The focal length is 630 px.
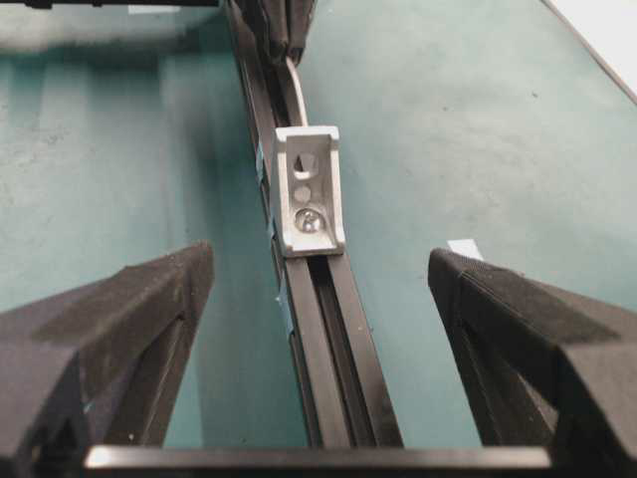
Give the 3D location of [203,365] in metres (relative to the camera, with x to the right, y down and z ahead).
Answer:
(-0.033, 0.042, 0.203)

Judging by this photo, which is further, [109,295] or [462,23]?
[462,23]

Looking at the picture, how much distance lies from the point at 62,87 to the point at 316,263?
7.02 inches

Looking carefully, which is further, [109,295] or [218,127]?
[218,127]

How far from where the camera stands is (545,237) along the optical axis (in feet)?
0.854

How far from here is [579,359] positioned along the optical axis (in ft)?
0.295

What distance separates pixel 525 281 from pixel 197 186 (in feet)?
0.536

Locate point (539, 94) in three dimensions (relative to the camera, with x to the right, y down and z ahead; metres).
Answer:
(0.123, -0.074, 0.335)

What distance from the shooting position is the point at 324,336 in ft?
0.565

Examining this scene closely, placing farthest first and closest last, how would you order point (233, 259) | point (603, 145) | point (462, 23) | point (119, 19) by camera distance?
1. point (462, 23)
2. point (119, 19)
3. point (603, 145)
4. point (233, 259)

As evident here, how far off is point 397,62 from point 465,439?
21.7 cm

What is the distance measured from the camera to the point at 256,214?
0.252 meters

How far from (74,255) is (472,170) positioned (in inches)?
6.79

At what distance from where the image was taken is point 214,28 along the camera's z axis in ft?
1.139

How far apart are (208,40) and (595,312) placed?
27.9cm

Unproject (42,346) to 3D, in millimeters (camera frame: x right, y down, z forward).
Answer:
(-41, 17, 97)

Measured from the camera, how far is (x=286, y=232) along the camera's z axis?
19.0cm

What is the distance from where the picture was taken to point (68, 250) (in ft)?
0.758

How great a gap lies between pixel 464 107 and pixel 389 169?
0.223 ft

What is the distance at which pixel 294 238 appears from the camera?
0.625ft

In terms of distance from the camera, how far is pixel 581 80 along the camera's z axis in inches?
13.70

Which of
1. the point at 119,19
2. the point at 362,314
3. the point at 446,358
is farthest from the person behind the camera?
the point at 119,19
